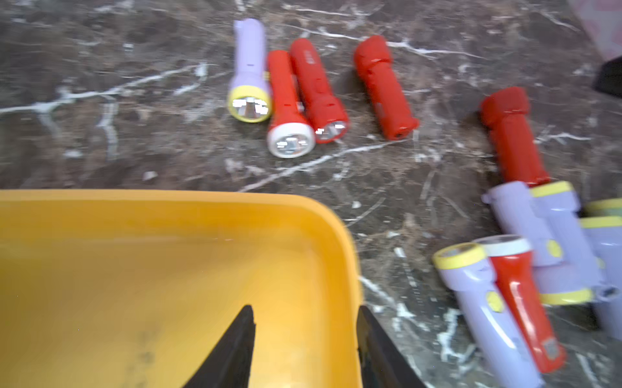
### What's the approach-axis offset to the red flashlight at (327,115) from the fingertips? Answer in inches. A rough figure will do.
7 inches

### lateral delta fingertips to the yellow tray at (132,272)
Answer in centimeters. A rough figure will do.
left by 16 centimeters

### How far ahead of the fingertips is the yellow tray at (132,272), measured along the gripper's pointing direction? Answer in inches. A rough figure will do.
3 inches

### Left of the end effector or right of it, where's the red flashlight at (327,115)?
right

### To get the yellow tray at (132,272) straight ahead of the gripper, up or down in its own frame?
down

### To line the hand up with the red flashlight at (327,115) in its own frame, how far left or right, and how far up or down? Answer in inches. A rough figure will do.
right by 1 inch, up by 2 inches

